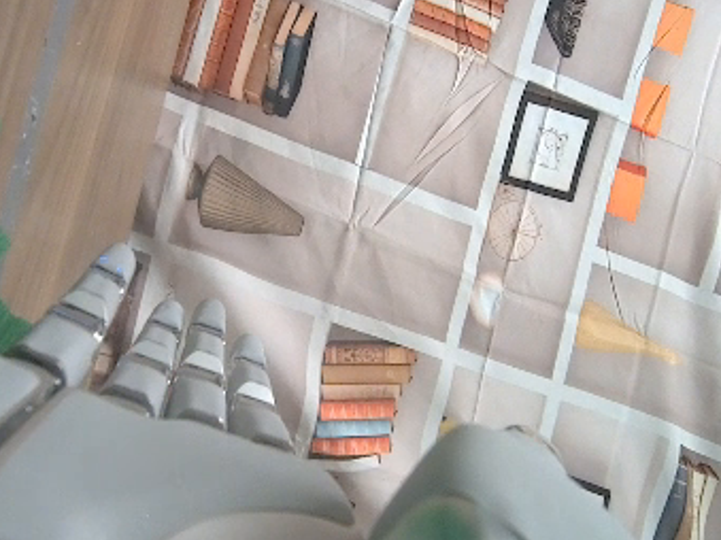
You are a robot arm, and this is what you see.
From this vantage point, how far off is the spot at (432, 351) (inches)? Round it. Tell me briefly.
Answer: Measured from the camera, the spot at (432, 351) is 22 inches away.
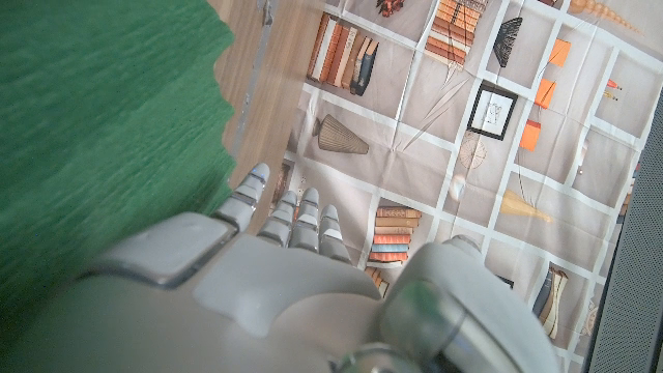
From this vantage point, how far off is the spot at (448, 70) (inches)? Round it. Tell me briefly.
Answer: Measured from the camera, the spot at (448, 70) is 21 inches away.
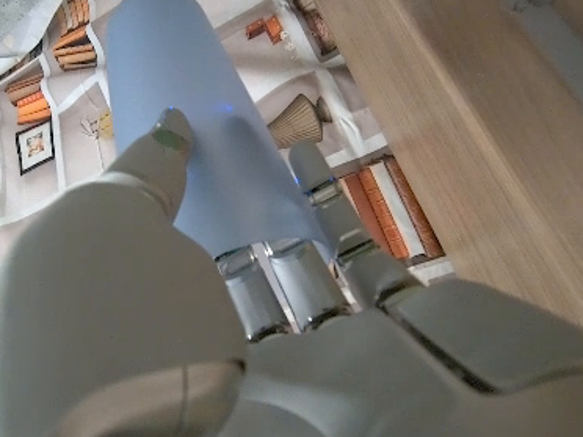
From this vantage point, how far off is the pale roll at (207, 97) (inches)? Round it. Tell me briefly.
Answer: Measured from the camera, the pale roll at (207, 97) is 6 inches away.
